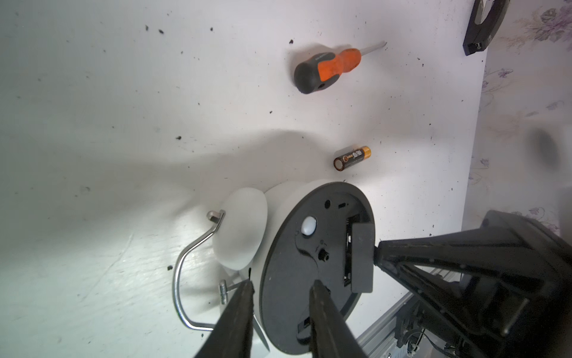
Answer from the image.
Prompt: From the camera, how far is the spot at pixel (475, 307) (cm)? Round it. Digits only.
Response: 13

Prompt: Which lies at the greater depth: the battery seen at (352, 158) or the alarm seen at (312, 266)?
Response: battery

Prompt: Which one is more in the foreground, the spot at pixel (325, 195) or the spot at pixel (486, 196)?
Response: spot at pixel (325, 195)

